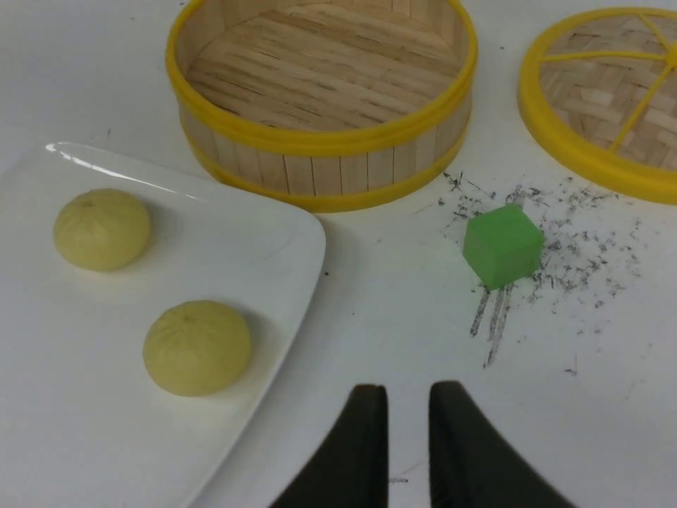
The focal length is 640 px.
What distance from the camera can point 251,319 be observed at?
1.263 ft

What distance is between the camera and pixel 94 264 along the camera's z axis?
0.396 metres

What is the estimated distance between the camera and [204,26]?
0.499 meters

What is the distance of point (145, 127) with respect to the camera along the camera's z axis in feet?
1.672

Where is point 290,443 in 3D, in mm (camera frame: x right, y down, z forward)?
(-25, 100, 340)

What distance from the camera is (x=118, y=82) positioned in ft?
1.795

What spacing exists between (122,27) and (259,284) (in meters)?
0.337

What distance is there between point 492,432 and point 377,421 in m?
0.018

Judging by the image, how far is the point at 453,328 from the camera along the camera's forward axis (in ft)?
1.247

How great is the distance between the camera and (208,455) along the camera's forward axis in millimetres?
334

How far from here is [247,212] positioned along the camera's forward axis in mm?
429

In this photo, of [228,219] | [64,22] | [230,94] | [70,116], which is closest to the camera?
[228,219]

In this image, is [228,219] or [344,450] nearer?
[344,450]

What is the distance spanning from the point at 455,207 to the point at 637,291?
130 millimetres

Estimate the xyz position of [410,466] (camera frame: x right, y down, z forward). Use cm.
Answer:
(3.7, 11.0, 32.9)

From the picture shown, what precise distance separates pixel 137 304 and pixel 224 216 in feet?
0.266

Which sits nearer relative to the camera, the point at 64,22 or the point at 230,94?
the point at 230,94

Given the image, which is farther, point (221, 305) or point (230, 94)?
point (230, 94)

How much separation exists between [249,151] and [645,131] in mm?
278

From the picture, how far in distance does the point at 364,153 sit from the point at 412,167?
4.4 centimetres

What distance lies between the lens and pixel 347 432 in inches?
3.73

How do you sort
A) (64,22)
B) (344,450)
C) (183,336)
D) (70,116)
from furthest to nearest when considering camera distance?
(64,22)
(70,116)
(183,336)
(344,450)

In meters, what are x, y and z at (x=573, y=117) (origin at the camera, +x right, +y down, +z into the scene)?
(0.174, -0.101, 0.467)
